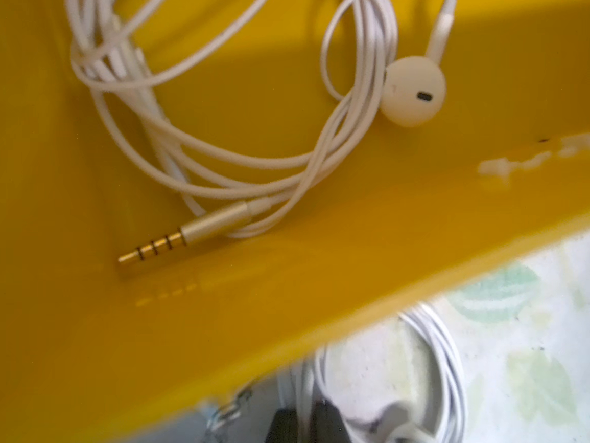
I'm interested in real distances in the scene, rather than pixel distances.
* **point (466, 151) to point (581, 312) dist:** 7.3 cm
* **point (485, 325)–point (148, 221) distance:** 10.4 cm
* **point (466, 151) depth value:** 9.9 cm
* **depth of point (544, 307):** 11.4 cm
